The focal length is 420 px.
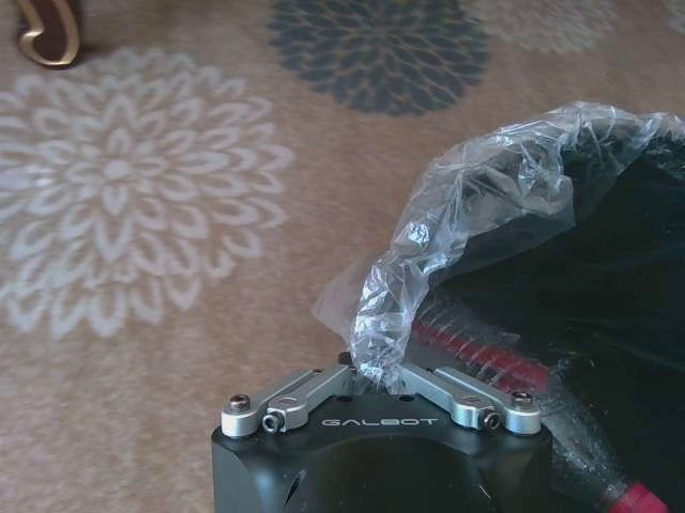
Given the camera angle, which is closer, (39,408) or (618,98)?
(39,408)

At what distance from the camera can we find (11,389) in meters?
0.421

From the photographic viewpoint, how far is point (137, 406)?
42.7 centimetres

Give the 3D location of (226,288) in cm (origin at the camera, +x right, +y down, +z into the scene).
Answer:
(-13.7, 2.9, 49.0)

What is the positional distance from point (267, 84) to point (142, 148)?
0.663 ft

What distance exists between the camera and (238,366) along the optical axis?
455 millimetres

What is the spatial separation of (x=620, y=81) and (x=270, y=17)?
0.604 m

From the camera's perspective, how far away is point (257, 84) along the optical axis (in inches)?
24.58

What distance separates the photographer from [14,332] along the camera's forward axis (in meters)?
0.443

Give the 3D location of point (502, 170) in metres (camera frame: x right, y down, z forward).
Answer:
(0.064, -0.037, 0.169)

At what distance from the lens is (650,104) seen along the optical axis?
70.3 cm

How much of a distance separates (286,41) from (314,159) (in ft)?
0.777

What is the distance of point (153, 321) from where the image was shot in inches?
18.28

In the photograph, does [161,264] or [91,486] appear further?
[161,264]

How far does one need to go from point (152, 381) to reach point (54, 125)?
0.378 meters

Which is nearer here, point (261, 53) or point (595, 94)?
point (261, 53)

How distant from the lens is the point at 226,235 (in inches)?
20.39

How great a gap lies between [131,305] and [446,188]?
16.39 inches

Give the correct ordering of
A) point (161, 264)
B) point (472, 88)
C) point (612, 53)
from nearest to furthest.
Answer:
point (161, 264) → point (472, 88) → point (612, 53)

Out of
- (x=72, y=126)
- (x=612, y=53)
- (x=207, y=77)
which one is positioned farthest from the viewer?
(x=612, y=53)

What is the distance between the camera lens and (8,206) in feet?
1.645

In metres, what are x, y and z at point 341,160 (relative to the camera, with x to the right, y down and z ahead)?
(-0.003, -0.142, 0.584)

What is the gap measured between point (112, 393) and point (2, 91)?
1.495 feet
